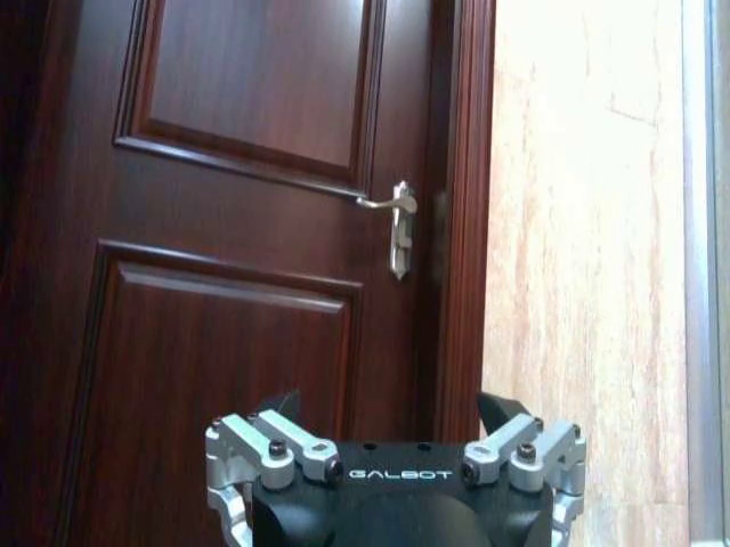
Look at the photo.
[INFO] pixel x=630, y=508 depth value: 70.0 cm
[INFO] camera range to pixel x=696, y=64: 84.7 cm
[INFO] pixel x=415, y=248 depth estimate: 73.5 cm
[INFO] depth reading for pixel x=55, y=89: 59.5 cm
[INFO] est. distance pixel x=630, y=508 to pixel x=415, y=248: 55.2 cm
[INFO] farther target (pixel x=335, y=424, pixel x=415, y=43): pixel x=415, y=43
